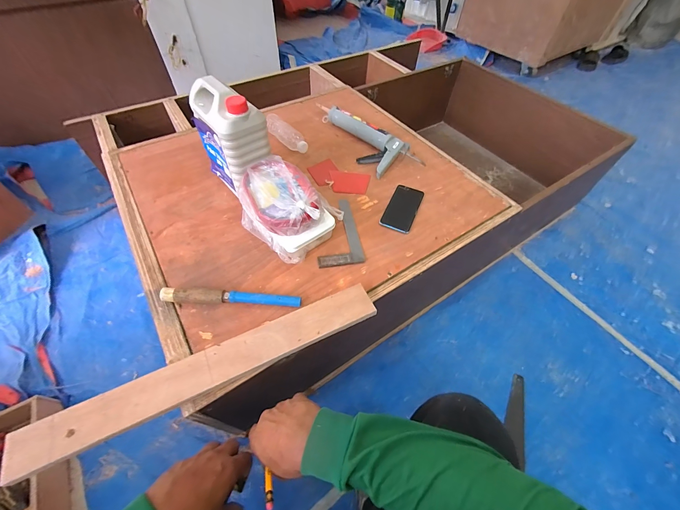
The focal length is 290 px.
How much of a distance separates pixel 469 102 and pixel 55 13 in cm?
168.9

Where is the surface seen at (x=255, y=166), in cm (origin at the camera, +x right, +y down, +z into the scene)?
(-18.2, -19.2, 62.6)

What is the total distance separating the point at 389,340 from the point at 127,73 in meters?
1.593

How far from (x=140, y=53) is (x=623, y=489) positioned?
7.185 ft

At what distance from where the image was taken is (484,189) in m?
0.777

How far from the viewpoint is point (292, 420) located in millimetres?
341

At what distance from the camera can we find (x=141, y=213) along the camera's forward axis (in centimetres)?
68.0

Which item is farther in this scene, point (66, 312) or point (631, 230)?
point (631, 230)

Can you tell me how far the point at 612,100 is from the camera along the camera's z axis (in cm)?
177.9

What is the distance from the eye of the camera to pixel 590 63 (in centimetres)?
200.1

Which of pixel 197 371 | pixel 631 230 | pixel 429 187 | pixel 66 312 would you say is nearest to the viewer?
pixel 197 371

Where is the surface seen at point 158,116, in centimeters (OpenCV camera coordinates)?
(-63.2, -48.4, 100.9)

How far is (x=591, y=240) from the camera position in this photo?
44.73 inches

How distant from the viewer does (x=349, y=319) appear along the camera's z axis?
0.532 meters

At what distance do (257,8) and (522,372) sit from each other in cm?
192.3

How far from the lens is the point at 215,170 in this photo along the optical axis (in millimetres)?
718

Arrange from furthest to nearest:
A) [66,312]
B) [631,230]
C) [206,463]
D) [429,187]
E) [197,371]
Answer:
[631,230], [66,312], [429,187], [197,371], [206,463]

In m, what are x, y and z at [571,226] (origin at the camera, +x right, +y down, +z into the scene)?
(0.934, -0.116, 1.168)

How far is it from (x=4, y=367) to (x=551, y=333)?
1.556 meters

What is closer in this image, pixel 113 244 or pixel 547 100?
pixel 113 244

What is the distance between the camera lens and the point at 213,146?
64.9 centimetres

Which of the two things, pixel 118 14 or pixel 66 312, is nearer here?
pixel 66 312

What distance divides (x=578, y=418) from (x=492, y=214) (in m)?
0.595
